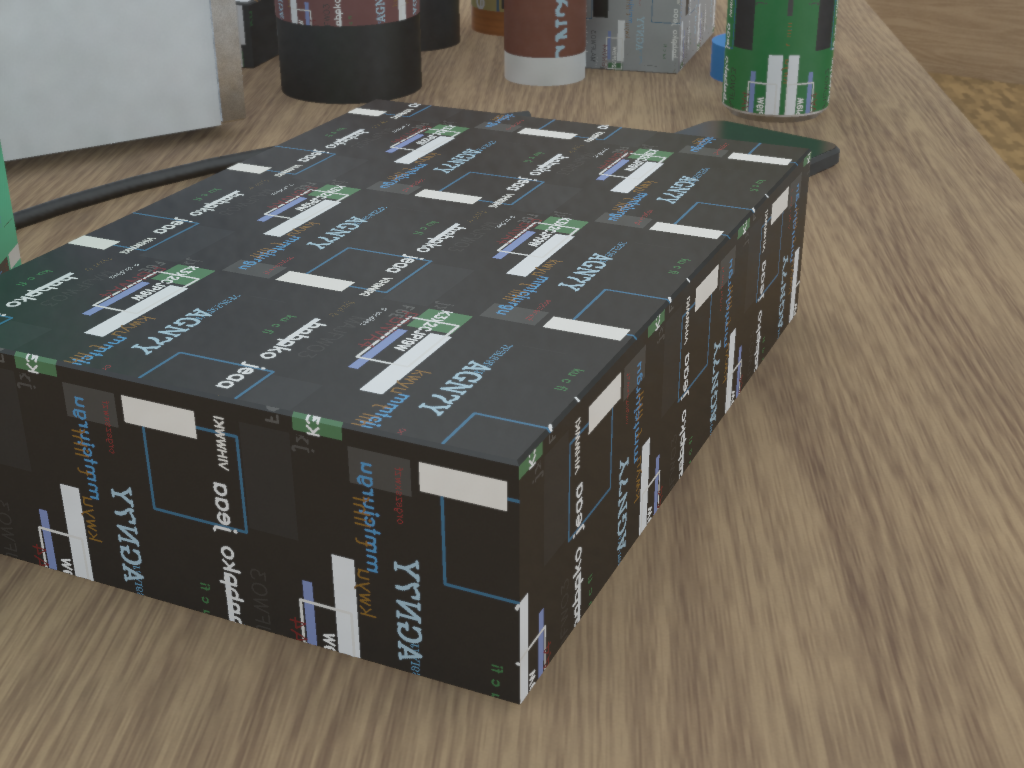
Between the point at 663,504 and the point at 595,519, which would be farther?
the point at 663,504

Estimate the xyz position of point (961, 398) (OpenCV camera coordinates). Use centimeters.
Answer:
(13.3, 0.4, 41.2)

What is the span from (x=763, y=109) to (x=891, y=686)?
0.44m

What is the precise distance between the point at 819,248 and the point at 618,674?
0.897 ft

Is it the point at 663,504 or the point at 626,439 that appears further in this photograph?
the point at 663,504

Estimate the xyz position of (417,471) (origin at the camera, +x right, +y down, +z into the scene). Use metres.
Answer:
(-0.018, 0.017, 0.272)

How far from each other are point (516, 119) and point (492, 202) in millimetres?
89

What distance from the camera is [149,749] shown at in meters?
0.28

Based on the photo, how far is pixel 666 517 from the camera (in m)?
0.35

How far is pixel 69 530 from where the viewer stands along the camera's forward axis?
1.062 feet

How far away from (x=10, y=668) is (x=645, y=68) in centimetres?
56.7

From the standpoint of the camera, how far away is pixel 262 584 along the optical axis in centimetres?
30.3

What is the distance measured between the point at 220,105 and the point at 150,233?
0.30 metres

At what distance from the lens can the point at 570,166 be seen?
0.43 metres

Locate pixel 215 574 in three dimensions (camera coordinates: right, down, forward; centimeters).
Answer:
(-6.6, 4.2, 30.9)

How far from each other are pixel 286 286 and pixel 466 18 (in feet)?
2.03

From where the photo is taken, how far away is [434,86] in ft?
2.48

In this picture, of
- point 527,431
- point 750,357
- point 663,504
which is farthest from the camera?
point 750,357

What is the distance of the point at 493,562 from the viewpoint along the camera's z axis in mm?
273

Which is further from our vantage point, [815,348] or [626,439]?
[815,348]

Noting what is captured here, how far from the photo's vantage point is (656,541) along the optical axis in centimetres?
34.3

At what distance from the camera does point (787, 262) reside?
1.451ft

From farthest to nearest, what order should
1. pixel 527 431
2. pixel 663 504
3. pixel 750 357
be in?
pixel 750 357 → pixel 663 504 → pixel 527 431
